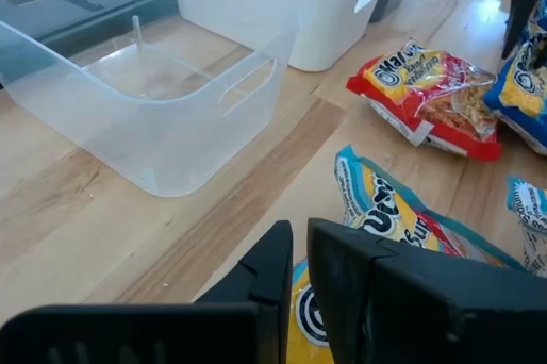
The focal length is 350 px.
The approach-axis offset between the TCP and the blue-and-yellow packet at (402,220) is 3.7 cm.
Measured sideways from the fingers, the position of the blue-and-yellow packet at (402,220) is 4.9 cm to the right.
